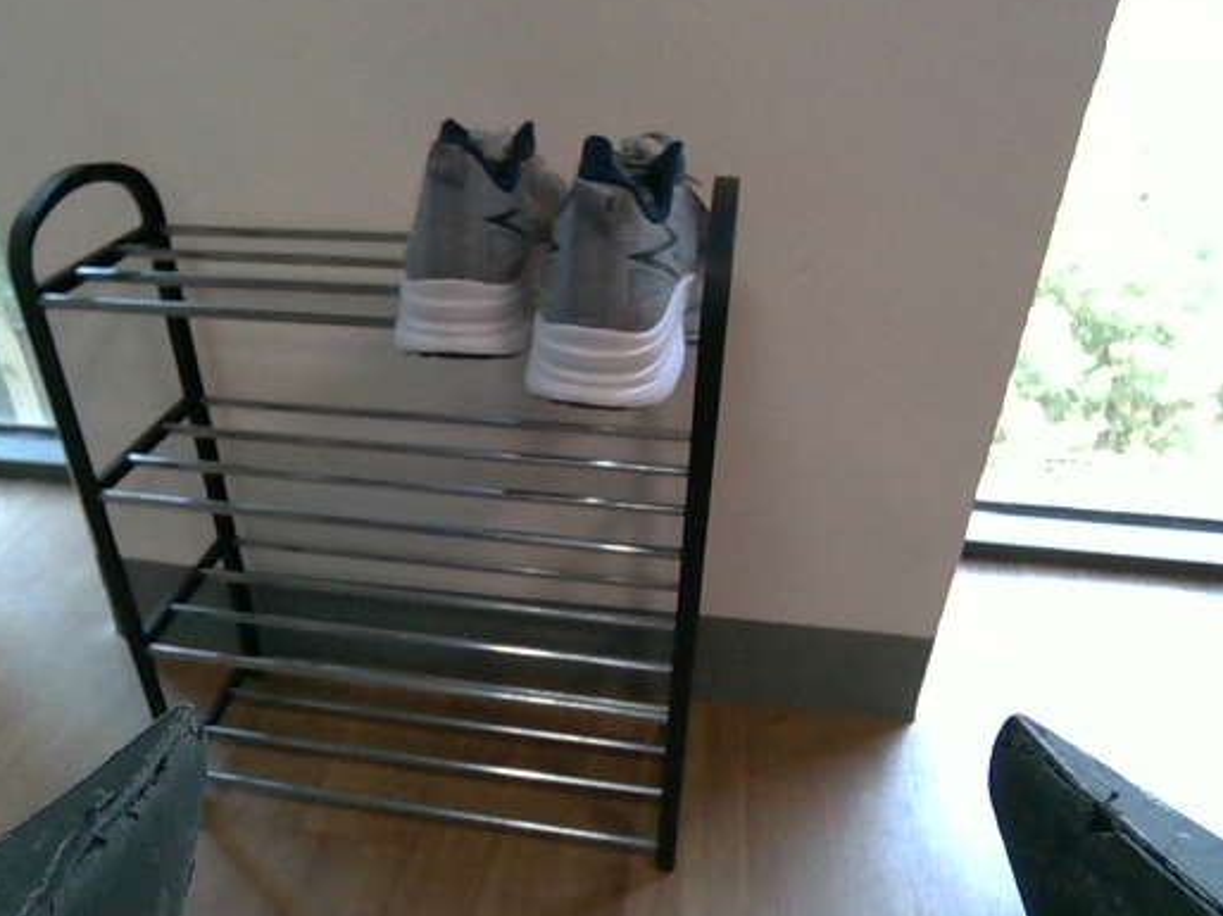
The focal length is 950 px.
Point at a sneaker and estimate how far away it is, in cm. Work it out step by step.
Pixel: (486, 208)
Edge pixels: (455, 355), (505, 137)
Apparent size = √((505 − 455)² + (355 − 137)²) = 224 px
Real size ≈ 13.7 cm
Depth = focal length × real size ÷ apparent size = 950 × 13.7 ÷ 224 = 58.1 cm
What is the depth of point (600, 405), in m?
0.553
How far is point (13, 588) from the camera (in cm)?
123.4
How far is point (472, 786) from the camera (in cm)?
92.8
